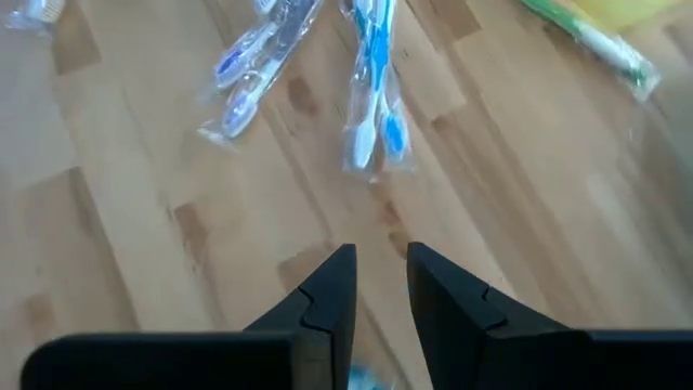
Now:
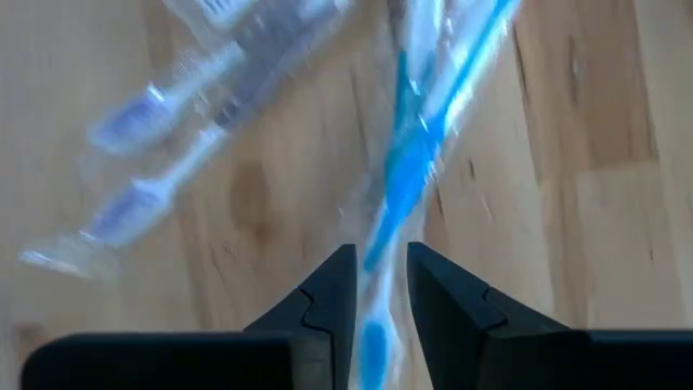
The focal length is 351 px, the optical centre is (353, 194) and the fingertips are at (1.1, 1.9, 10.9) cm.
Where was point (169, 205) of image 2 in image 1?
[259, 105]
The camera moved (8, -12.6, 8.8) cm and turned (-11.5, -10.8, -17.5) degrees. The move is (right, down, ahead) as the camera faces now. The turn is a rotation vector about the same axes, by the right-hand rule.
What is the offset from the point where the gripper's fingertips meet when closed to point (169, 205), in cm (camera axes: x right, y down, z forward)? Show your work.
Match in image 1: (259, 105)
Lens distortion: small
With the camera's turn undone = (259, 105) rotated by (11.5, 10.8, 17.5) degrees = (365, 13)
Shift in x = 365 - 169 = 196 px
Pixels from centre = 365 - 353 = 12 px
Depth = (focal length · move right - pixels from centre · move ahead) / shift = (351 · 8 - 12 · 8.8) / 196 = (2808 - 105.6) / 196 = 2702.4 / 196 = 13.8 cm
Right of the camera = (x - centre x) · depth / focal length = (169 - 353) · 13.8 / 351 = -7.2 cm
Down from the camera = (y - centre y) · depth / focal length = (205 - 194) · 13.8 / 351 = 0.4 cm
Offset = (right, down, depth) - fingertips = (-7.2, 0.4, 13.8) - (1.1, 1.9, 10.9) = (-8.3, -1.5, 2.9) cm
Would the fingertips close on that exact spot? no
